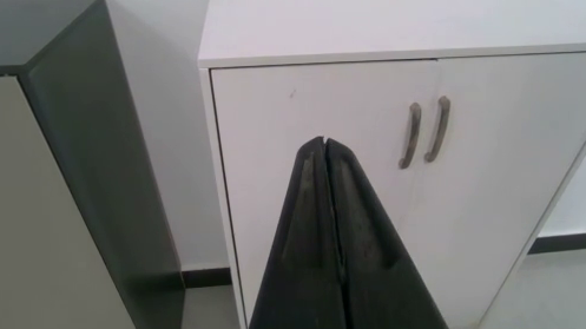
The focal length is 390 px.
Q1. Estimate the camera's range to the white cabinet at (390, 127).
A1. 475 mm

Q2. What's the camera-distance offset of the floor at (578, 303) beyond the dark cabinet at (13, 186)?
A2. 534 mm

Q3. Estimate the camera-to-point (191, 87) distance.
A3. 707 mm

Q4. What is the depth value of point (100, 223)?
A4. 540 mm

